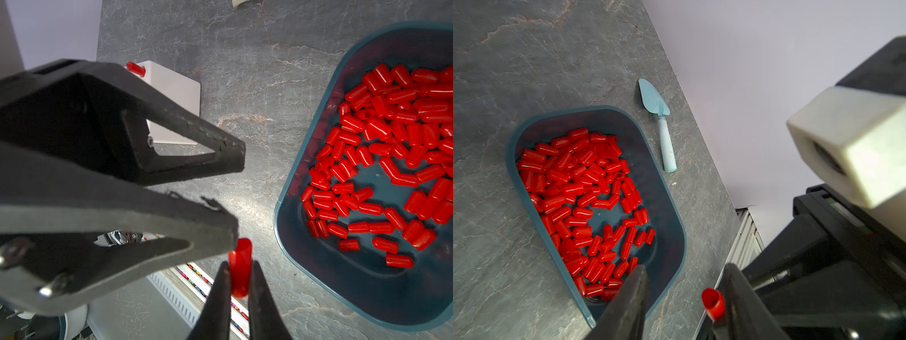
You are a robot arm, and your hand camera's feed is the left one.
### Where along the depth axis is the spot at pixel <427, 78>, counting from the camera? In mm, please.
about 182 millimetres

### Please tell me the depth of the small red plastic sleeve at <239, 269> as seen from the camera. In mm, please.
about 89 millimetres

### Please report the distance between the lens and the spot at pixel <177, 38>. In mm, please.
about 389 millimetres

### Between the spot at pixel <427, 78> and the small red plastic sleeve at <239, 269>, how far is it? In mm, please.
about 257 millimetres

